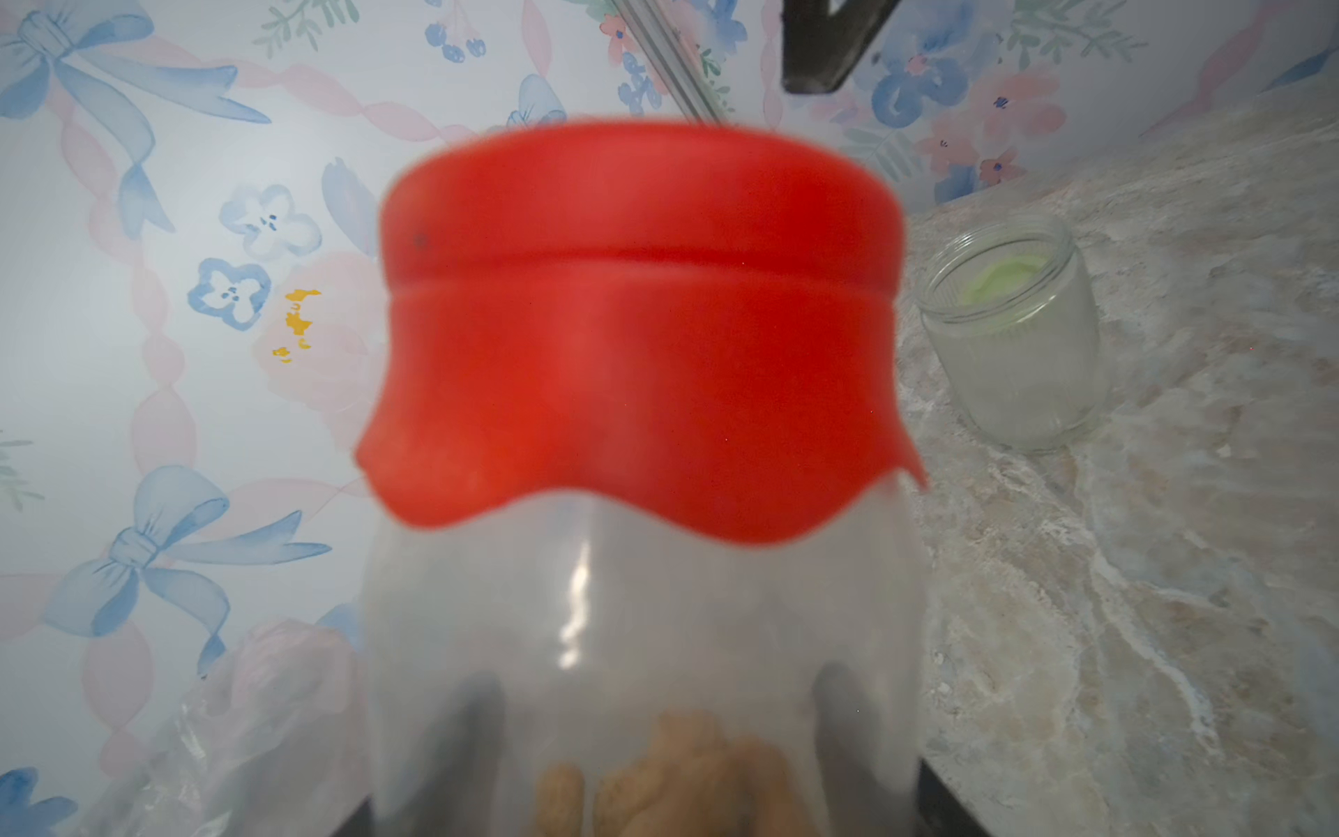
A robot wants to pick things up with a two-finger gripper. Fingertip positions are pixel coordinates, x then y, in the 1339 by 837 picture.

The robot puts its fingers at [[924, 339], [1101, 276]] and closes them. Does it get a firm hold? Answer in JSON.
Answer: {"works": true}

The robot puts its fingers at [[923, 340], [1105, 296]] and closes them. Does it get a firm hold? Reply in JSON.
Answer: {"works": true}

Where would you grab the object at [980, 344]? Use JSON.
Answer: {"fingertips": [[923, 342], [1096, 273]]}

